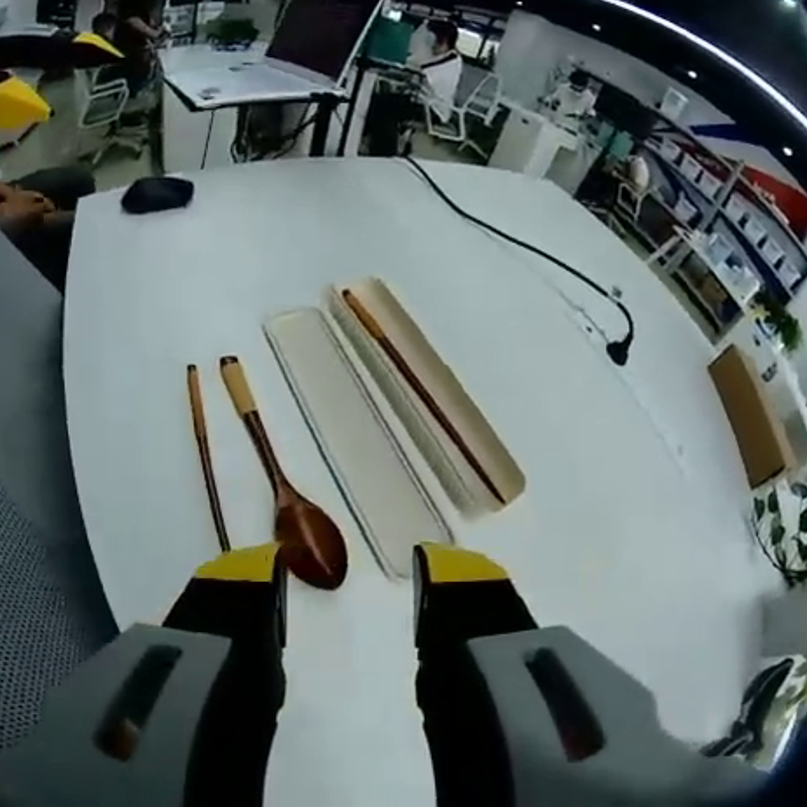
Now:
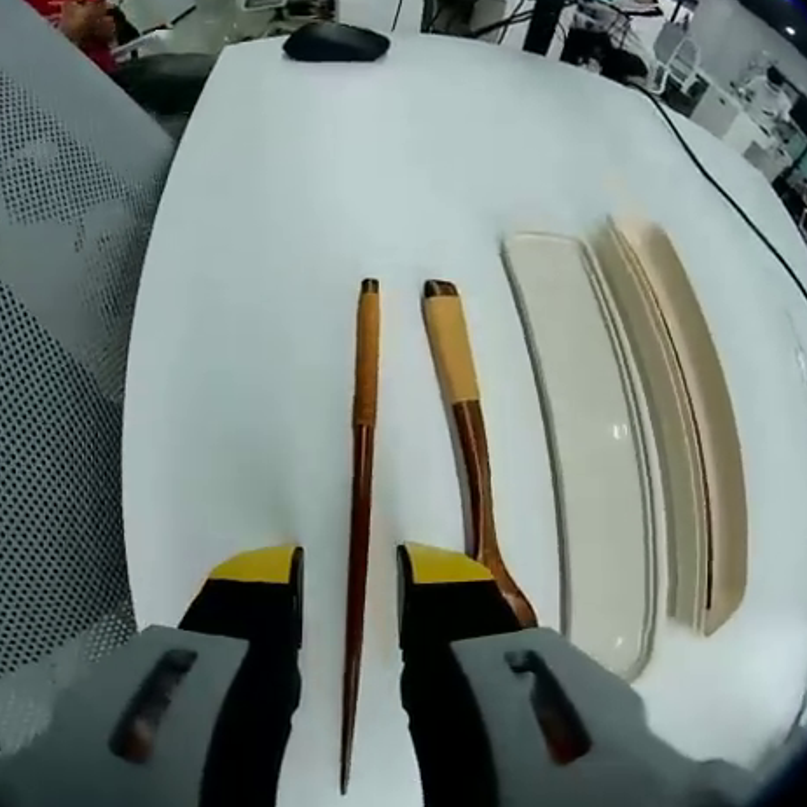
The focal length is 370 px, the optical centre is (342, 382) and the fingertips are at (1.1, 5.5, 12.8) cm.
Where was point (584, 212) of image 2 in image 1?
[323, 285]
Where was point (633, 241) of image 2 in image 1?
[355, 295]
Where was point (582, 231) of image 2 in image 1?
[321, 300]
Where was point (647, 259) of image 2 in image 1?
[367, 303]
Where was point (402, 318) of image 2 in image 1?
[212, 381]
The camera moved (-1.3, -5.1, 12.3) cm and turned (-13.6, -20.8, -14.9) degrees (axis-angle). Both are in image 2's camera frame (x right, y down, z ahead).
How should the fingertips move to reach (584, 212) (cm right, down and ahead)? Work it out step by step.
Match in image 1: (323, 285)
Lens distortion: too large to triangulate
Depth by eye ≈ 18.0 cm
Right of the camera ≈ 15.4 cm
Down from the camera ≈ -10.9 cm
Offset = (right, down, depth) − fingertips = (15.4, -10.9, 18.0) − (1.1, 5.5, 12.8) = (14.3, -16.4, 5.2) cm
Between the fingers? no
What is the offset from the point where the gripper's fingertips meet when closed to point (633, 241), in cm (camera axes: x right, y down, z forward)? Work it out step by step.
Match in image 1: (355, 295)
Lens distortion: too large to triangulate
Depth by eye ≈ 15.6 cm
Right of the camera ≈ 17.1 cm
Down from the camera ≈ -8.3 cm
Offset = (right, down, depth) − fingertips = (17.1, -8.3, 15.6) − (1.1, 5.5, 12.8) = (16.0, -13.8, 2.8) cm
Between the fingers? no
